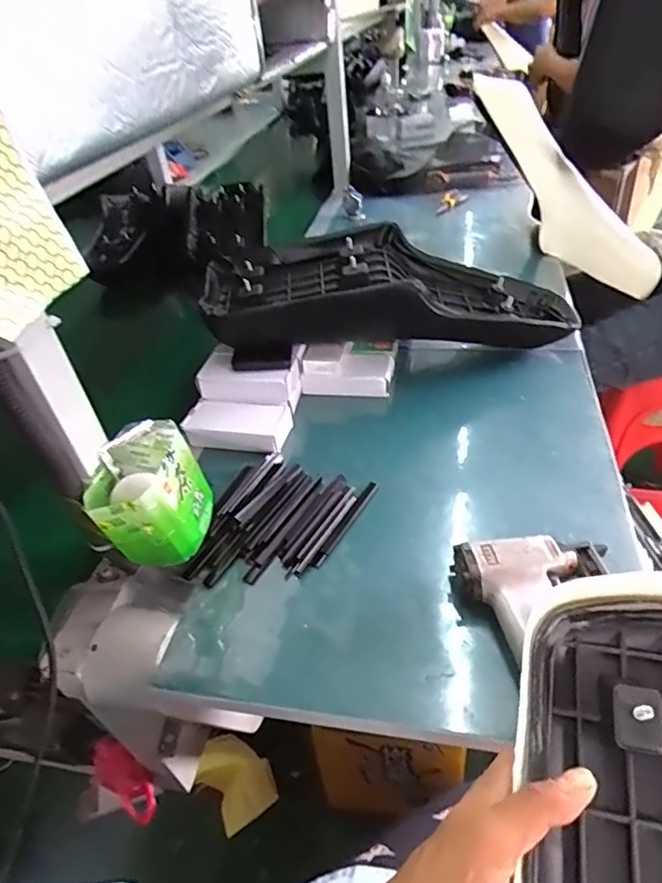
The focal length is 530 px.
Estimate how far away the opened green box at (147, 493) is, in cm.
49.3
